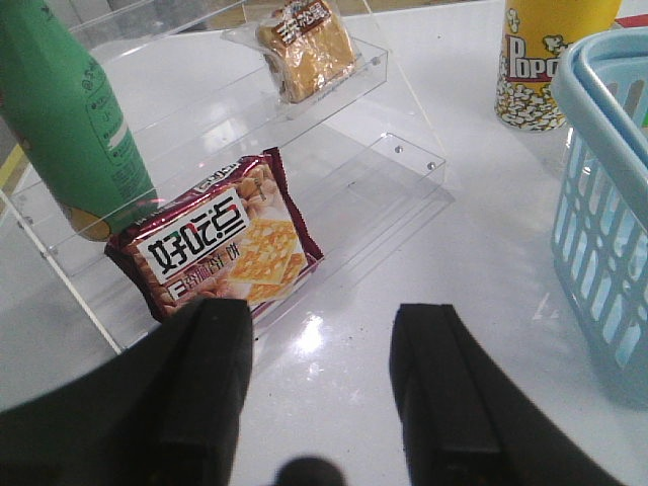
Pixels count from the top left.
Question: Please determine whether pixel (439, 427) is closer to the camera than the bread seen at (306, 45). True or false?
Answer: true

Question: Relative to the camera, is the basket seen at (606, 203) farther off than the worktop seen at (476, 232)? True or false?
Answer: false

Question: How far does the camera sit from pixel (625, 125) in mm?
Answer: about 276 millimetres

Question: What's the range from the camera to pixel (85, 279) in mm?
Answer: about 480 millimetres

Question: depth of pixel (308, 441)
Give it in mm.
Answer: about 355 millimetres

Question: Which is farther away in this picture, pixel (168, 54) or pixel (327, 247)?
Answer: pixel (168, 54)

